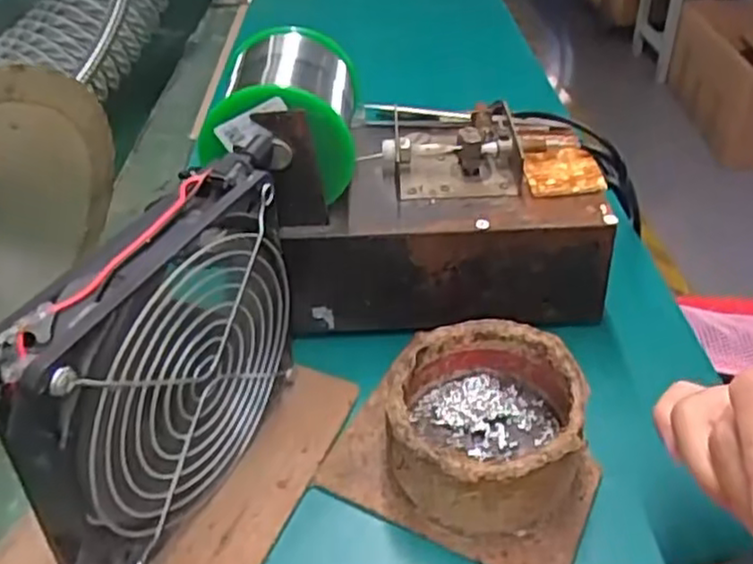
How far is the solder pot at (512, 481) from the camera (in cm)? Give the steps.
Opposite edges: (486, 320), (486, 534)
Physical size: about 9.2 cm
Apparent size = 534 - 320 = 214 px
Focal length: about 700 px
Depth = focal length * physical size / apparent size = 700 * 9.2 / 214 = 30.1 cm
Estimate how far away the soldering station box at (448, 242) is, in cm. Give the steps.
Opposite edges: (281, 223), (617, 223)
Physical size: about 19.0 cm
Apparent size = 617 - 281 = 336 px
Depth = focal length * physical size / apparent size = 700 * 19.0 / 336 = 39.6 cm
